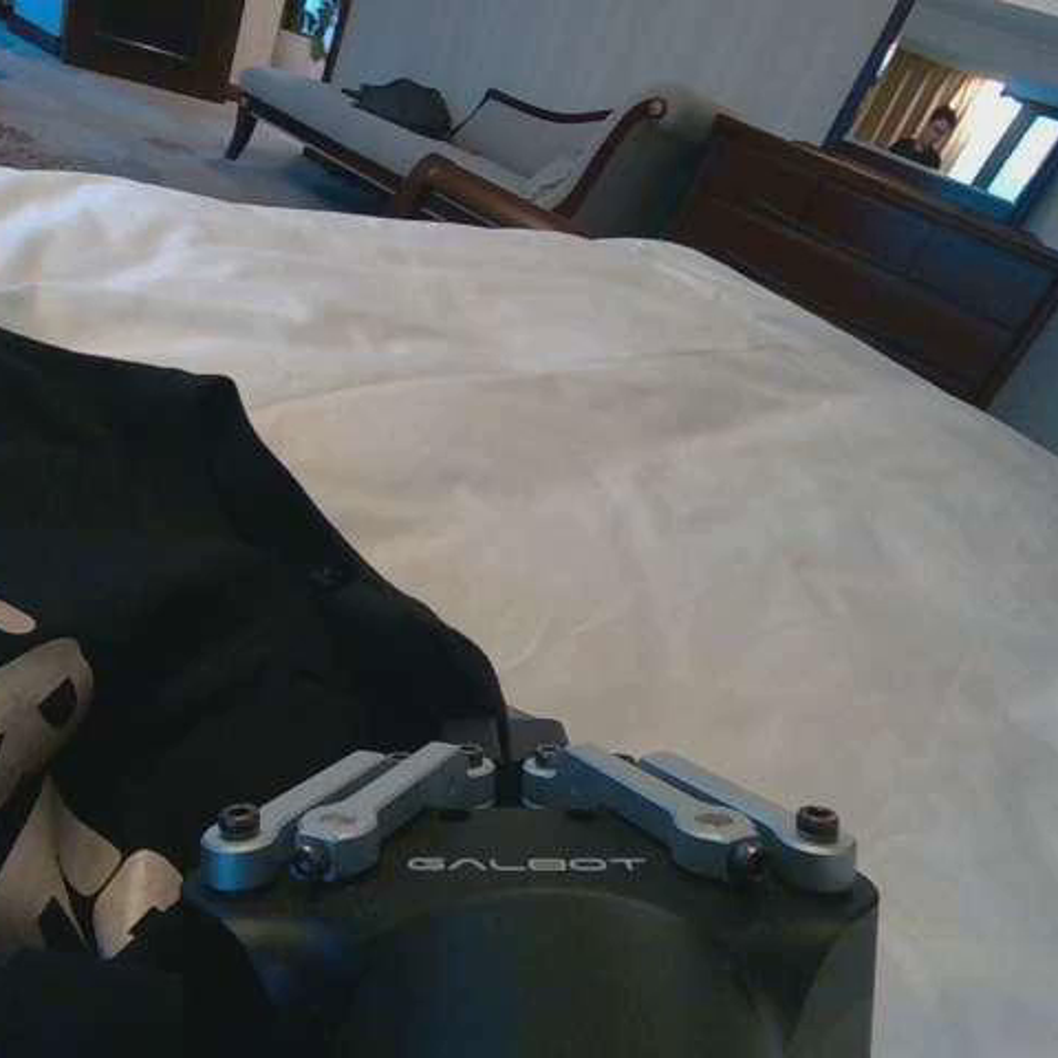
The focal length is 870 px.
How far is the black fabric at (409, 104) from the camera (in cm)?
359.0
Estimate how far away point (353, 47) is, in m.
3.936
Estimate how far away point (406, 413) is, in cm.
47.5
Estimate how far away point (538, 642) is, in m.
0.359
